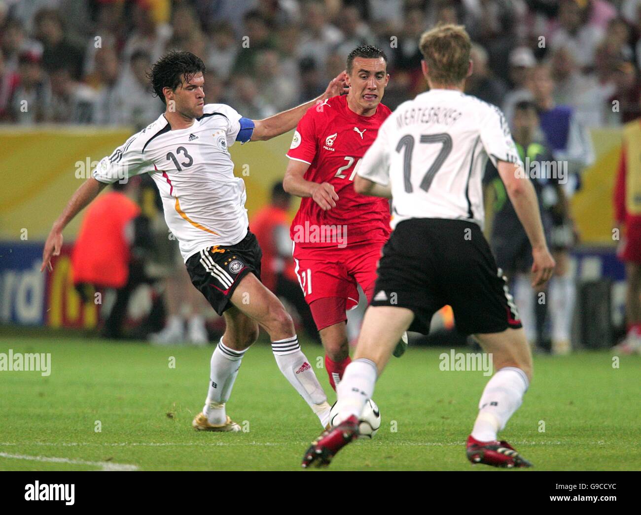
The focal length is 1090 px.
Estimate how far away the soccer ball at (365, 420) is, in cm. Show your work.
Edges: (329, 419), (381, 419)
Real size ~ 32.8 cm
Apparent size = 381 - 329 = 52 px
Distance from the camera = focal length * real size / apparent size = 1090 * 32.8 / 52 = 687.5 cm
